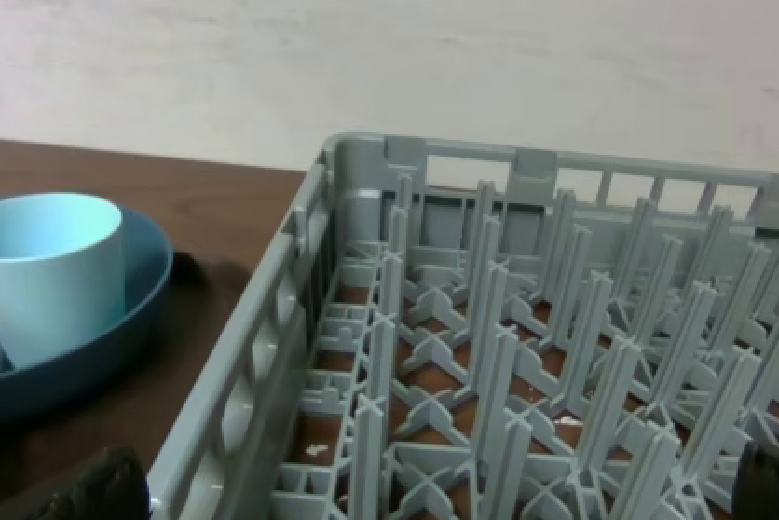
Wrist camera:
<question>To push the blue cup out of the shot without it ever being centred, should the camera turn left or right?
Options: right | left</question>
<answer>right</answer>
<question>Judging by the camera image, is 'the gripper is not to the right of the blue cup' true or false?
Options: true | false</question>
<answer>false</answer>
